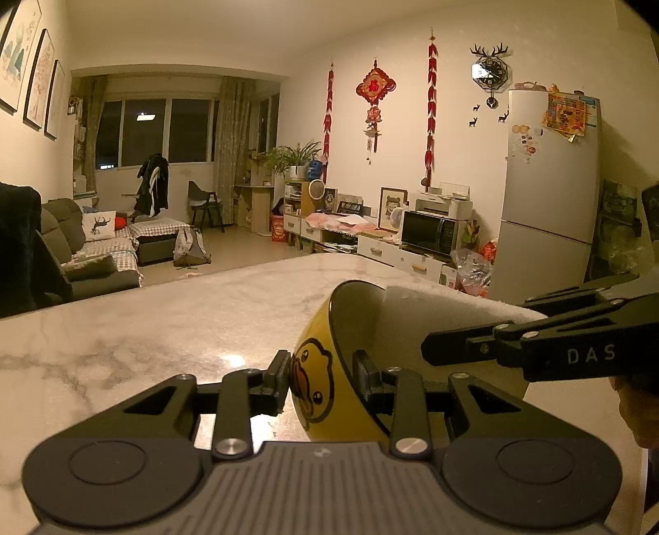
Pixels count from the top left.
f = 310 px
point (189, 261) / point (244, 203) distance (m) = 1.9
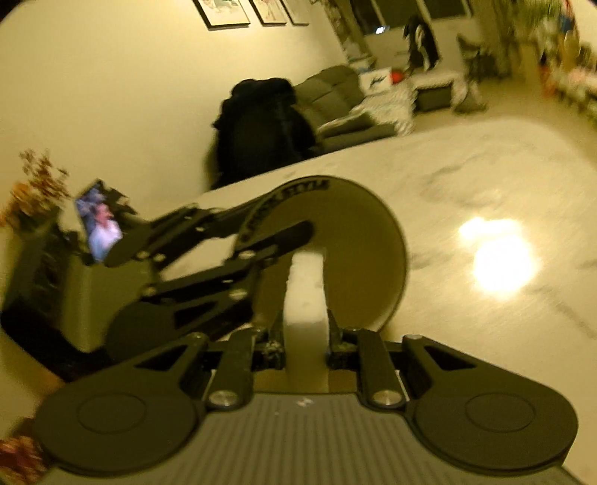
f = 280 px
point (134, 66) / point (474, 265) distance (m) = 1.3
